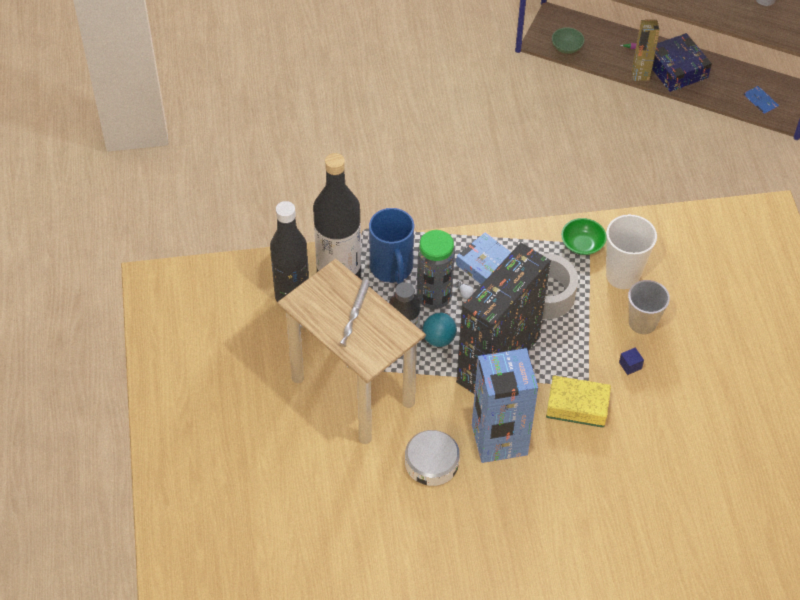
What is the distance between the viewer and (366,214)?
12.784ft

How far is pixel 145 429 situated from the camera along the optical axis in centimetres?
243.8

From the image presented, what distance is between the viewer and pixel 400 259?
252.2 centimetres

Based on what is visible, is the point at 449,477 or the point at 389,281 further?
the point at 389,281

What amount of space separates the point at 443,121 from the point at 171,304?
1.656 m

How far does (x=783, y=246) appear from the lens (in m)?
2.663

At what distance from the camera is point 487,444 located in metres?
2.362

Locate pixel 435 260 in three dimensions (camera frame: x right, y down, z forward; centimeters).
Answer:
(5.7, -6.3, 246.5)

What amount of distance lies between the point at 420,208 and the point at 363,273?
1.308 metres

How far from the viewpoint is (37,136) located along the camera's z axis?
4.038 metres

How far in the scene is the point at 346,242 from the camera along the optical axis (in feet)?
8.151

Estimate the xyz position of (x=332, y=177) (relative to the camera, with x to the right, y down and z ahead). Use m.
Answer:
(-0.105, -0.190, 2.384)

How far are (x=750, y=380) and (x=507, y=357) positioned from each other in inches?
18.47

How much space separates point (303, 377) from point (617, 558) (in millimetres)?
579

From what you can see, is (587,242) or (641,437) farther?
(587,242)

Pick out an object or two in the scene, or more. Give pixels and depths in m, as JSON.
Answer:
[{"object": "bowl", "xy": [583, 236], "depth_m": 2.666}, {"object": "box", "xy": [504, 405], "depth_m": 2.276}]

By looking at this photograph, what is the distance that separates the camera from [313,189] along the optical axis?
3.943 m

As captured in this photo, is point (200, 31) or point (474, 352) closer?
point (474, 352)
